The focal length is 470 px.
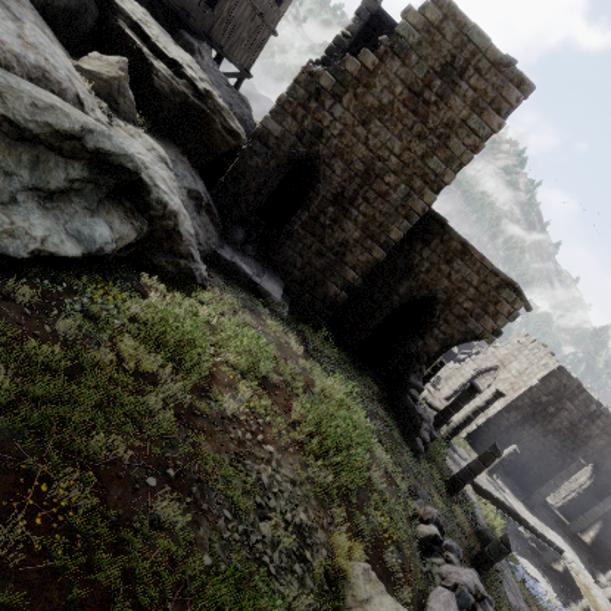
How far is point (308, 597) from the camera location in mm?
5802

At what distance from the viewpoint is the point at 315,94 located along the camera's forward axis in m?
15.4

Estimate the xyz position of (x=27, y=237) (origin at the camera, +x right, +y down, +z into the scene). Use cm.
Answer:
(-404, -97, 680)

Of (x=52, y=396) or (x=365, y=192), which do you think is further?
(x=365, y=192)

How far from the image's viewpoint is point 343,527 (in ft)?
25.2

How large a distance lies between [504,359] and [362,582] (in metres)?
26.5

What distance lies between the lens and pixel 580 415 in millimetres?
28012

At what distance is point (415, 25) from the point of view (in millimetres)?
14728

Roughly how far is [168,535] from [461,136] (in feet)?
49.1

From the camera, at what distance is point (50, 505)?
3790mm

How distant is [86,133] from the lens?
8125 mm

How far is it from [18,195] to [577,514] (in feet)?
116

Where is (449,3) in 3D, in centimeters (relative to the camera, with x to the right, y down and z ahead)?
(424, -885, 1461)

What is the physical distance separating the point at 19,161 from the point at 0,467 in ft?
17.1

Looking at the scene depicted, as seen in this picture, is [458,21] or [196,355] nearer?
[196,355]

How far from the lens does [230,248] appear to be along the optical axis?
15.8m

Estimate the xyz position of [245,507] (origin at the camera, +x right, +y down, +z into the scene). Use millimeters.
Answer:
(-792, 2652, 5997)

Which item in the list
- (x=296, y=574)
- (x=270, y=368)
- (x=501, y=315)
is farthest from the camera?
(x=501, y=315)

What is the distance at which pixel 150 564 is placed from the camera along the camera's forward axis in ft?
13.4

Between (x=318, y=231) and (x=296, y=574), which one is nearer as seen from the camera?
(x=296, y=574)

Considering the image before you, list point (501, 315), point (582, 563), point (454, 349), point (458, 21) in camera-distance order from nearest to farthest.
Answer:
point (458, 21), point (501, 315), point (582, 563), point (454, 349)

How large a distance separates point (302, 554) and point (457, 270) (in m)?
13.8

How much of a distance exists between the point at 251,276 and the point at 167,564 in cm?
1110
